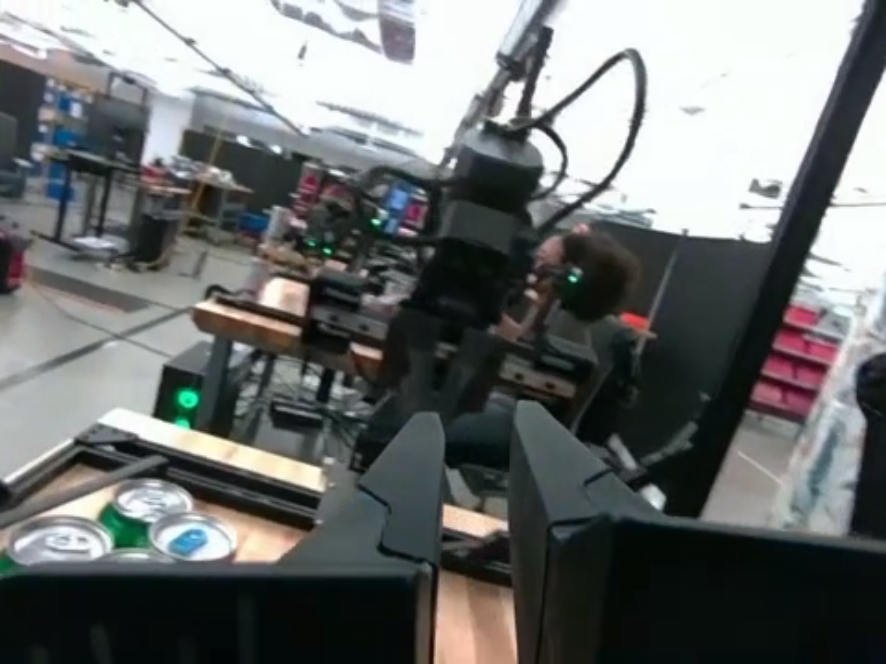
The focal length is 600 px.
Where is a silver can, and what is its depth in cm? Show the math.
Position in the image: (192, 537)
Endpoints: (150, 537), (235, 537)
Apparent size = 235 - 150 = 85 px
Real size: about 5.0 cm
Depth = focal length * real size / apparent size = 600 * 5.0 / 85 = 35.3 cm
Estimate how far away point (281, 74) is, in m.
5.06
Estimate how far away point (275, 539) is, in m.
0.70
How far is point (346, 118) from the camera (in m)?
5.14
